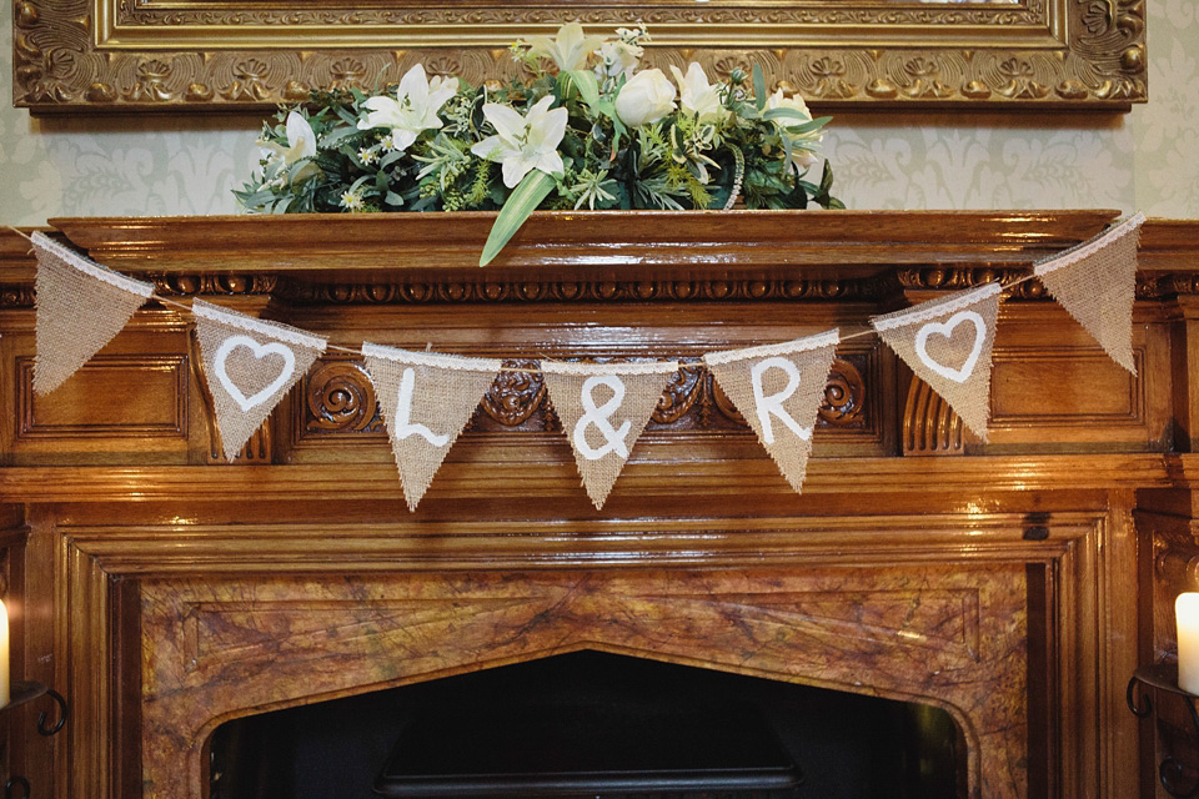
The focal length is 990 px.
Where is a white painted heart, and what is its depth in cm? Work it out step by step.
Location: (259, 355)
Endpoints: (214, 370), (295, 366)
Apparent size = √((295 - 214)² + (370 - 366)²) = 81 px
Actual size ≈ 11.0 cm
Depth = focal length × actual size / apparent size = 990 × 11.0 / 81 = 134.4 cm
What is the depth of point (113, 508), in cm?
155.6
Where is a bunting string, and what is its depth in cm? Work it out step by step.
Location: (578, 388)
Endpoints: (36, 371), (1129, 353)
Apparent size = √((1129 - 36)² + (371 - 353)²) = 1093 px
Actual size ≈ 148.8 cm
Depth = focal length × actual size / apparent size = 990 × 148.8 / 1093 = 134.8 cm
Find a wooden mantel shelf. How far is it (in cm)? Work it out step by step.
Location: (567, 240)
Endpoints: (73, 240), (1114, 217)
Apparent size = √((1114 - 73)² + (240 - 217)²) = 1041 px
Actual size ≈ 143.6 cm
Depth = focal length × actual size / apparent size = 990 × 143.6 / 1041 = 136.6 cm
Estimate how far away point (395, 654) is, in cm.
159.6
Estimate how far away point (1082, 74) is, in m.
1.731
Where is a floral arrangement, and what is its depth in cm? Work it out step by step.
Location: (545, 142)
Endpoints: (260, 147), (819, 132)
Apparent size = √((819 - 260)² + (147 - 132)²) = 559 px
Actual size ≈ 81.7 cm
Depth = focal length × actual size / apparent size = 990 × 81.7 / 559 = 144.7 cm
